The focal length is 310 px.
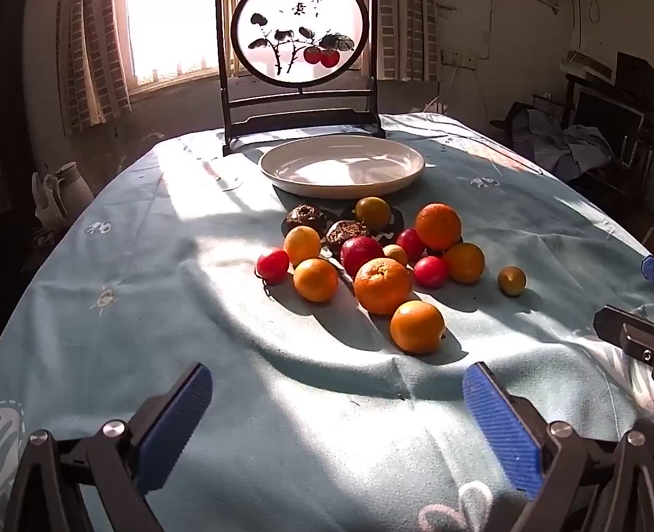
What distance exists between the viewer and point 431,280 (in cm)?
26.6

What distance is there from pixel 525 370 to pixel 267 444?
176mm

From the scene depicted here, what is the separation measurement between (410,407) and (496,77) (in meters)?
1.657

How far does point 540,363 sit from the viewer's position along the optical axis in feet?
0.564

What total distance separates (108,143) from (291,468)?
1518 millimetres

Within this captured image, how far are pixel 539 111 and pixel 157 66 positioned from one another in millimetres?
1682

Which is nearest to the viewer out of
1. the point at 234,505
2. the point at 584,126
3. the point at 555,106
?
the point at 234,505

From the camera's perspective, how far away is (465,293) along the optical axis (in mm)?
265

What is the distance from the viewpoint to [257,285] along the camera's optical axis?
0.287 metres

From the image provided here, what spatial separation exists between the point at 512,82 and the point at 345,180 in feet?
4.709

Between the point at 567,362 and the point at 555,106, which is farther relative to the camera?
the point at 555,106

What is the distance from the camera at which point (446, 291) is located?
26.9 cm

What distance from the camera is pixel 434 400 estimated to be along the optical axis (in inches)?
7.03

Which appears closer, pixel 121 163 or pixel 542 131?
pixel 542 131

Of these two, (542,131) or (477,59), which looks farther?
(477,59)

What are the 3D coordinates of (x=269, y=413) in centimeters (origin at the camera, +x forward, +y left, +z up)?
(18.2, 3.8, -9.4)

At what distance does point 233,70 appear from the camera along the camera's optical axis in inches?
41.40

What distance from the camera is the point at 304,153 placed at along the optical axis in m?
0.542

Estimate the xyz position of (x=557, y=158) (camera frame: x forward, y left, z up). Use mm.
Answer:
(903, -884, 425)

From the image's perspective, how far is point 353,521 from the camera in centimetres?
11.4

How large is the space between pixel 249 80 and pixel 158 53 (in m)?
0.447

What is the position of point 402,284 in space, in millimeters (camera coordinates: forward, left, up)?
(236, -59, -14)

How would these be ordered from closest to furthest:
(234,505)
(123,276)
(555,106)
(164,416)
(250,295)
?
(164,416) → (234,505) → (250,295) → (123,276) → (555,106)
